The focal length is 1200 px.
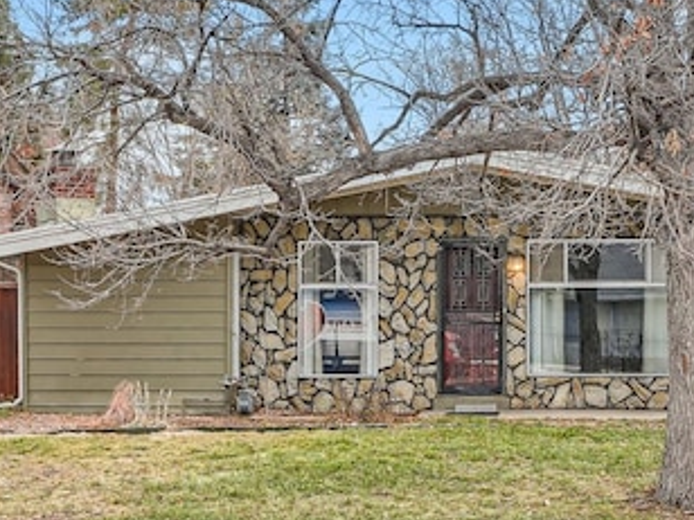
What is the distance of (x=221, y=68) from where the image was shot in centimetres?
910

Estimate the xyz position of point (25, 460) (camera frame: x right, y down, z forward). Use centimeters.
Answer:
(-310, 196, 1193)

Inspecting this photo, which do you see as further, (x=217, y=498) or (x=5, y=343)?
(x=5, y=343)

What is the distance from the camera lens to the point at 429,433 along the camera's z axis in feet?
43.3

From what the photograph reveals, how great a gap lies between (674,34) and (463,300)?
8453mm

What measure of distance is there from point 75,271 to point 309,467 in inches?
262

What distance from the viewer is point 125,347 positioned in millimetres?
16510

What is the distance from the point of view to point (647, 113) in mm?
7922

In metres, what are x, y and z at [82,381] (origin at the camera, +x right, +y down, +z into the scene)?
(-3.56, 1.66, 16.59)

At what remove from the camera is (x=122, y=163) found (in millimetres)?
11542

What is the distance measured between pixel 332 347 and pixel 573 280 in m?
3.36

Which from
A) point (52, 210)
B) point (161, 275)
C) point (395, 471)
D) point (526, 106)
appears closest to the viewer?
point (526, 106)

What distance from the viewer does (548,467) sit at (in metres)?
10.8

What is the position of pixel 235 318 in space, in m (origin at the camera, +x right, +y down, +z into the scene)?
(-1.48, 0.79, 16.26)

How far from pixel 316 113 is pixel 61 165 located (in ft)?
7.73

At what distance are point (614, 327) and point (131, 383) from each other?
21.0 ft

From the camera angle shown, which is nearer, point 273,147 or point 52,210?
point 273,147

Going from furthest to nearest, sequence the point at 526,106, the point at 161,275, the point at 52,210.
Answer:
the point at 161,275, the point at 52,210, the point at 526,106

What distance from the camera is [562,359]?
52.0ft

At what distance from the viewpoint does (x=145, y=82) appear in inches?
336

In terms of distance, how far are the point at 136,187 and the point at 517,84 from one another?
5.98 metres

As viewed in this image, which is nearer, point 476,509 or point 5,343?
point 476,509

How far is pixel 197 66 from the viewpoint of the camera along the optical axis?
872 cm
